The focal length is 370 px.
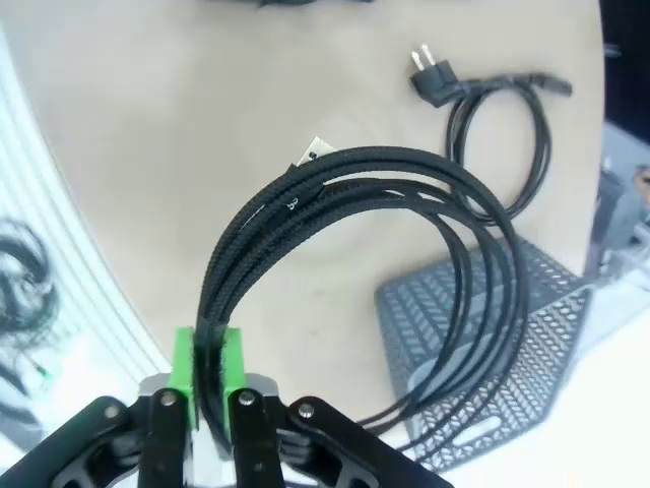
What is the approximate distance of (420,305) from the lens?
13.50 inches

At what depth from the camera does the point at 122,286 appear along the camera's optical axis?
32.5 centimetres

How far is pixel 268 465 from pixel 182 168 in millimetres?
260

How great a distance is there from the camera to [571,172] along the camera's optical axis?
1.200 feet

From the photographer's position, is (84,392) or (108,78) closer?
(108,78)

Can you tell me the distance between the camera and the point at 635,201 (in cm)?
112.4

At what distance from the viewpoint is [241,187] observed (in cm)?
30.3

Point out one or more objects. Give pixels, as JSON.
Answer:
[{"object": "braided black cable coil", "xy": [406, 223]}]

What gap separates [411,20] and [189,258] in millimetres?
287

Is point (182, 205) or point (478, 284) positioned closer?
point (182, 205)

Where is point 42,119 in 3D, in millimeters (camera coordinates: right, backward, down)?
(-238, -230, -111)

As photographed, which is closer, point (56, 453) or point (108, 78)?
point (56, 453)

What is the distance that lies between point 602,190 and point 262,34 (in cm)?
150.2

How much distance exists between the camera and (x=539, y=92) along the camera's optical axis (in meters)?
0.307

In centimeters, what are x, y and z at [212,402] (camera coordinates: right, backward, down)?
(-4.3, -13.0, 5.8)

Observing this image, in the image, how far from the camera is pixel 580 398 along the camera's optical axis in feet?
2.532

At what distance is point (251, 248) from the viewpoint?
127 mm

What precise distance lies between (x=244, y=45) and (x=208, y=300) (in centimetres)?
20.8
